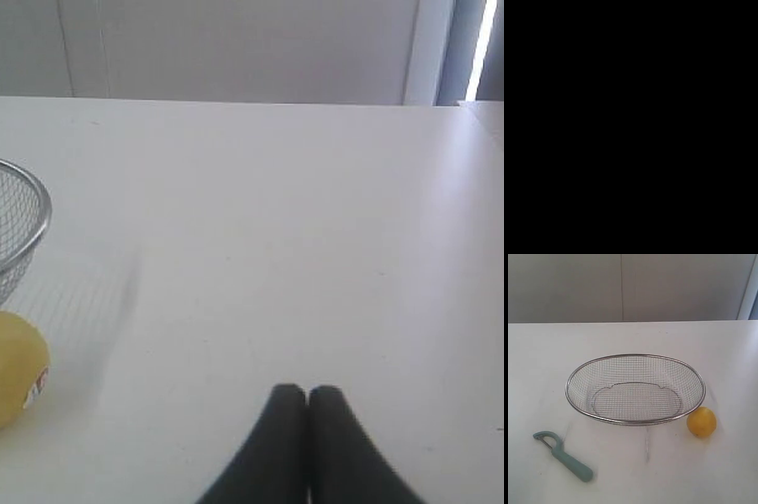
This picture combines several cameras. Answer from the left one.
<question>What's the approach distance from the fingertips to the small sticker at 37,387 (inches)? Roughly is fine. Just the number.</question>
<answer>7</answer>
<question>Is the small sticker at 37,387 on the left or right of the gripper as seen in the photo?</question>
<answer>left</answer>
